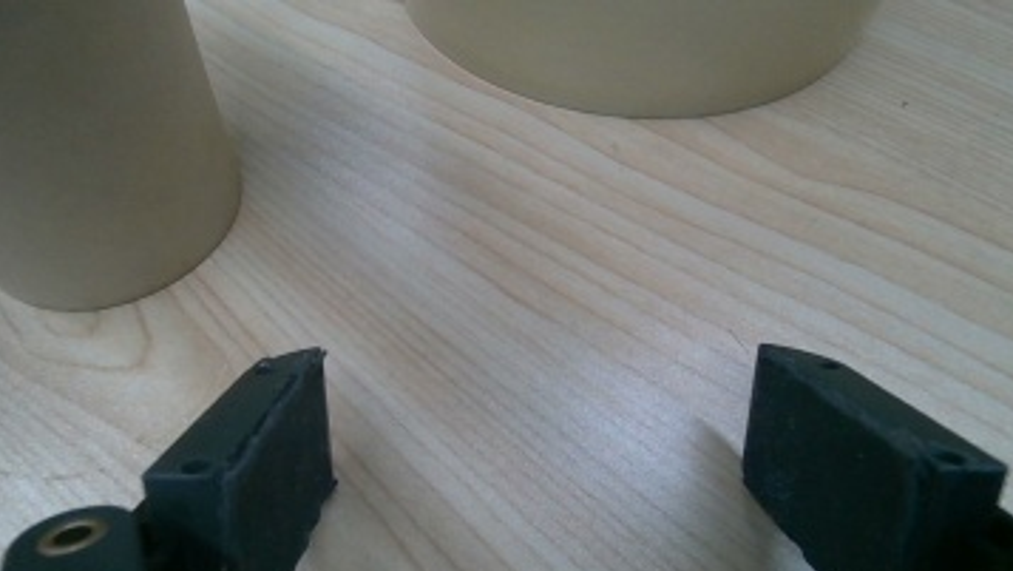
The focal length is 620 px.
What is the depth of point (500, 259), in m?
0.13
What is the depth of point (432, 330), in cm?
11.8
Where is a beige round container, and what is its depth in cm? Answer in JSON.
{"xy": [637, 58], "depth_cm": 13.3}
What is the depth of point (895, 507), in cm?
6.1
